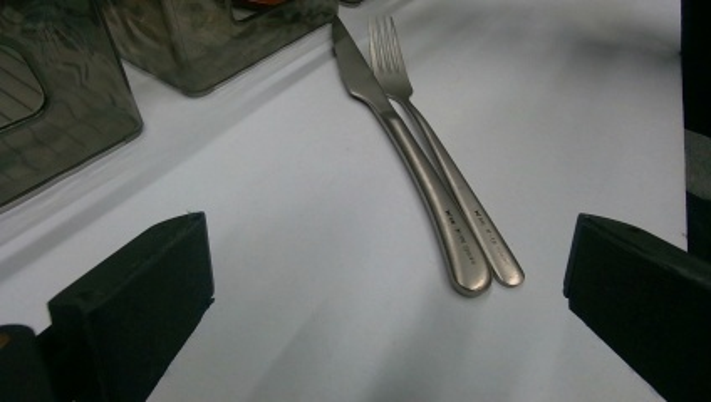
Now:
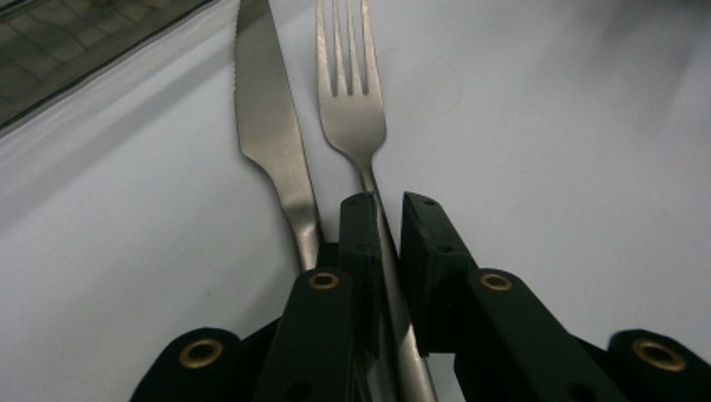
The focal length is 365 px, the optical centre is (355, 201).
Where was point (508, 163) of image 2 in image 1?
[492, 102]
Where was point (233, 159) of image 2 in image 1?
[346, 99]
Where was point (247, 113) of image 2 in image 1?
[349, 77]
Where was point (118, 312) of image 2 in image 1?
[304, 154]
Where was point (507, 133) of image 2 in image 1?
[488, 91]
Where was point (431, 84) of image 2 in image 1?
[443, 70]
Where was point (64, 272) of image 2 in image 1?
[271, 138]
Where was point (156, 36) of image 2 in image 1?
[287, 45]
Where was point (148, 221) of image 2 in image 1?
[308, 121]
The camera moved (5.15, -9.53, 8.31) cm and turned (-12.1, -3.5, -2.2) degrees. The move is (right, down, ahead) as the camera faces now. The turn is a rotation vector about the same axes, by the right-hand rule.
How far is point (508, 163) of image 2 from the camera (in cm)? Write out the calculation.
In image 1: (492, 102)
Lens distortion: small
Without the rotation = (492, 102) rotated by (12.1, 3.5, 2.2) degrees = (537, 15)
Parallax in y = 15 - 163 = -148 px
Pixels from centre = 15 - 201 = -186 px
Depth = (focal length * move down - pixels from centre * move ahead) / parallax = (365 * (-9.53) - (-186) * 8.31) / (-148) = (-3478.45 - (-1545.66)) / (-148) = -1932.79 / (-148) = 13.1 cm
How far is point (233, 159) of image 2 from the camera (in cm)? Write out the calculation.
In image 1: (346, 99)
Lens distortion: small
Without the rotation = (346, 99) rotated by (12.1, 3.5, 2.2) degrees = (374, 9)
Parallax in y = 9 - 159 = -150 px
Pixels from centre = 9 - 201 = -192 px
Depth = (focal length * move down - pixels from centre * move ahead) / parallax = (365 * (-9.53) - (-192) * 8.31) / (-150) = (-3478.45 - (-1595.52)) / (-150) = -1882.93 / (-150) = 12.6 cm
